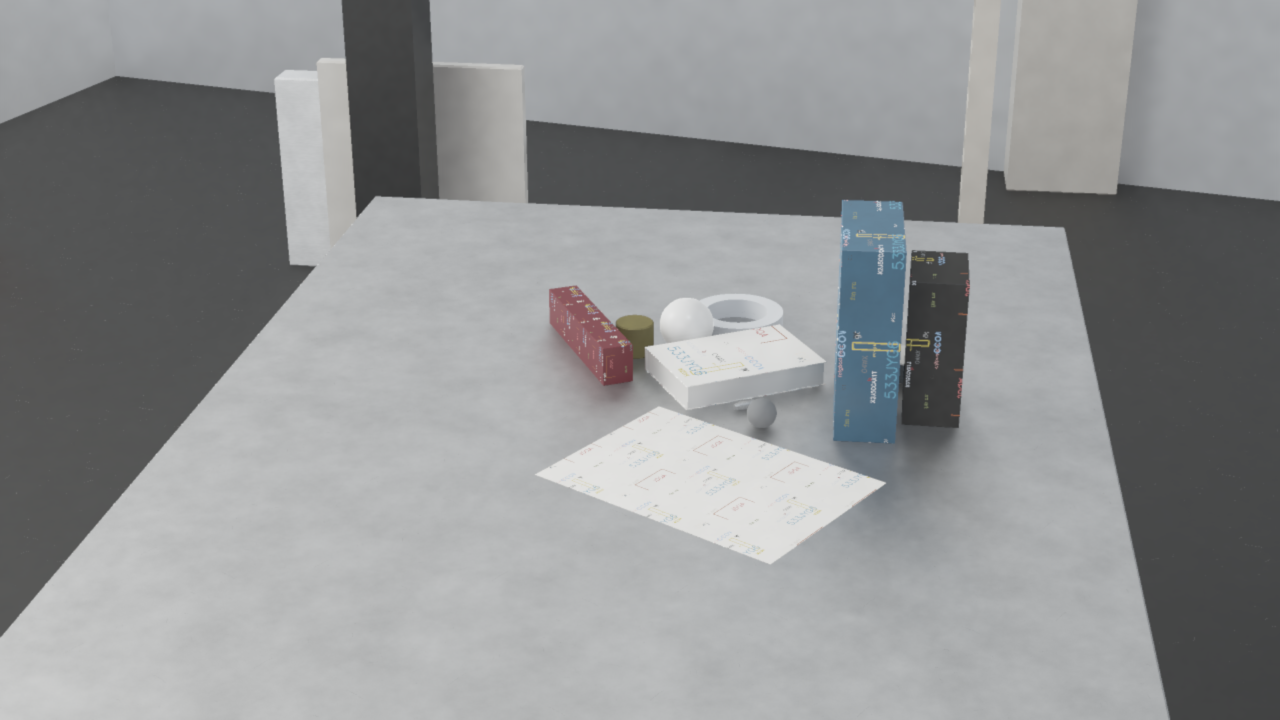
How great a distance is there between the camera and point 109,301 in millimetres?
4219

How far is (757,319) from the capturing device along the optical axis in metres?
2.27

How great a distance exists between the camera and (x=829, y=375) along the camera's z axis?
2.12 meters

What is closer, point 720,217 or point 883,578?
point 883,578

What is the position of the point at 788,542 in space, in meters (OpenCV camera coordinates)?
(0.144, 0.177, 1.757)

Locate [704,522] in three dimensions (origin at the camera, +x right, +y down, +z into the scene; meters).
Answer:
(0.064, 0.161, 1.793)

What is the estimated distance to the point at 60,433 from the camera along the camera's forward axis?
358.4 centimetres

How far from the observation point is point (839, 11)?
16.713 feet

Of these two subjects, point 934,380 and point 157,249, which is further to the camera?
point 157,249

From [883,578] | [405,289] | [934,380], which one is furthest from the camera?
[405,289]

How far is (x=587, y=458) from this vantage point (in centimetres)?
192.1

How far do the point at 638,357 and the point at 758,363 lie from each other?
160mm

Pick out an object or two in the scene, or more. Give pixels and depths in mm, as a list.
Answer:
- cylinder (637, 332): 2144 mm
- ball (761, 413): 1968 mm

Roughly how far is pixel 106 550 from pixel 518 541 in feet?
1.30

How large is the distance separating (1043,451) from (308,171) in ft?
8.98

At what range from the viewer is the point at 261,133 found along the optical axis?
17.870 ft

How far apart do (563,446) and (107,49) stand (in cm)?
452.0

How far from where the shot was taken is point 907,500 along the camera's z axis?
1835 mm
